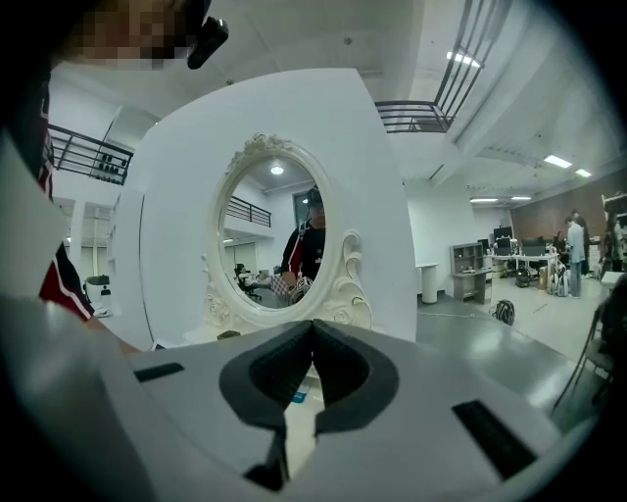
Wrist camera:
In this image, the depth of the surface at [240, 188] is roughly 55.7 centimetres.
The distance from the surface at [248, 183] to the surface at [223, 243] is 26.9 centimetres.
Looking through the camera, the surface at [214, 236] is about 54.4 centimetres away.
